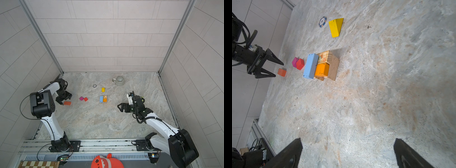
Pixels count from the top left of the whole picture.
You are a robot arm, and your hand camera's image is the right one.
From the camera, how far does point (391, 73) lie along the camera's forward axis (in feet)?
0.587

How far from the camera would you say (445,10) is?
0.155 m

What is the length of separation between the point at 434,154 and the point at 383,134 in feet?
0.221

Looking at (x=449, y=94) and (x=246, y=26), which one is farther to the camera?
(x=246, y=26)

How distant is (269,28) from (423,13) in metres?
0.775

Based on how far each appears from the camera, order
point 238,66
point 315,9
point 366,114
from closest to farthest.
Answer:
point 366,114
point 315,9
point 238,66

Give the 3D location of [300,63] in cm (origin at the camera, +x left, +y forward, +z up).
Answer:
(17.0, 38.1, 7.1)

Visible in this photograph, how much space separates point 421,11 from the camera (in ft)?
0.579

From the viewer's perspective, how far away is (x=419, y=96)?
0.471 ft

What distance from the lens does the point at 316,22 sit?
0.412 metres

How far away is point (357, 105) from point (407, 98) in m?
0.094

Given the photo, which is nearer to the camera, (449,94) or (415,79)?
(449,94)

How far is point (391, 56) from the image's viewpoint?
0.188 m

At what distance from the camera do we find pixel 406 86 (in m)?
0.158

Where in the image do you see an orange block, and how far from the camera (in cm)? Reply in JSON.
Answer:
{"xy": [322, 70], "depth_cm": 23.8}

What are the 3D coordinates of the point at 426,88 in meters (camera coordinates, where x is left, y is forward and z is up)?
(-0.129, 0.142, -0.007)

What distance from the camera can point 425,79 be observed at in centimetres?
14.6

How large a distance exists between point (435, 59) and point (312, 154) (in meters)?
0.326

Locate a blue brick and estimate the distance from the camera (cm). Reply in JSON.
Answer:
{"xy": [310, 66], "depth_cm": 24.3}
